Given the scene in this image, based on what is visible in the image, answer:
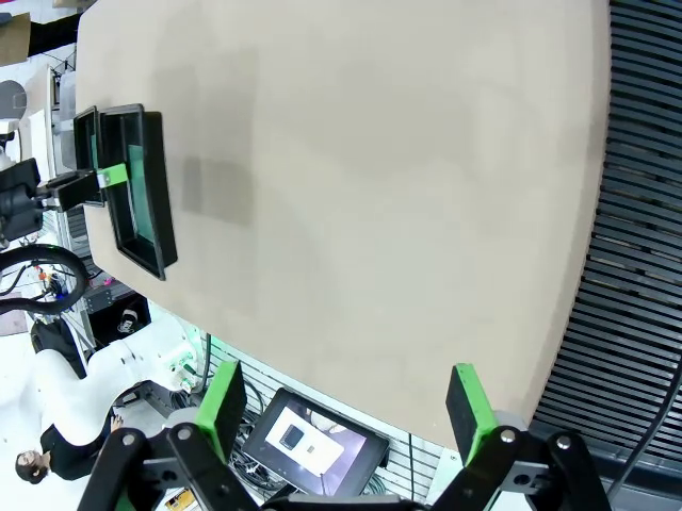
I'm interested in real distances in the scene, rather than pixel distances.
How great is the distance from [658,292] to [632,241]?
0.137ft

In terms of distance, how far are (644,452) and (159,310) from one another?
3.271ft

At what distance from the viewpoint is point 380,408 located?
39.8cm

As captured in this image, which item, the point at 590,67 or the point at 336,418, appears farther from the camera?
the point at 336,418

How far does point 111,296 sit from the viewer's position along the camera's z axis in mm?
1733

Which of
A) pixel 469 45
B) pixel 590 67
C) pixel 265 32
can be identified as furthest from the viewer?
pixel 265 32

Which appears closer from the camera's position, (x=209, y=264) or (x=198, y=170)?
(x=198, y=170)

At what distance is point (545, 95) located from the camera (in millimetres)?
221

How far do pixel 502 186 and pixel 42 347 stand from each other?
6.825ft

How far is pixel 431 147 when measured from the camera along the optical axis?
0.28m

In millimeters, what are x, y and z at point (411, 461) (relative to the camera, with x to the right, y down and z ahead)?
(121, 330, 579)

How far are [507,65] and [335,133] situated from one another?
162 mm

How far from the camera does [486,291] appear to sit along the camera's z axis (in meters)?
0.29

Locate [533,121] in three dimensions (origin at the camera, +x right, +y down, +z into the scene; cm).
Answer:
(13.7, -10.2, 23.3)

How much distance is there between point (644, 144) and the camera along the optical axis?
0.17 metres

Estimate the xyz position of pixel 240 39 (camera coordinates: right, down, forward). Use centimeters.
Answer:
(-10.8, -24.5, 35.3)

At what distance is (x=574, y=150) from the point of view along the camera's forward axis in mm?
222

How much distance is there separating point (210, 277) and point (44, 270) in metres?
1.74

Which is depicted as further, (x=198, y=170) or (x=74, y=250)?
(x=74, y=250)

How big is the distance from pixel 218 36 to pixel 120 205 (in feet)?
0.79

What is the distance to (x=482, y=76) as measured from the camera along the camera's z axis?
24.2cm

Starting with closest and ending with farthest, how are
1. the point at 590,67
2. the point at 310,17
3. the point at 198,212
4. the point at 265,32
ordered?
1. the point at 590,67
2. the point at 310,17
3. the point at 265,32
4. the point at 198,212

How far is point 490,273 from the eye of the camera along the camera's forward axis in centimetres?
28.7
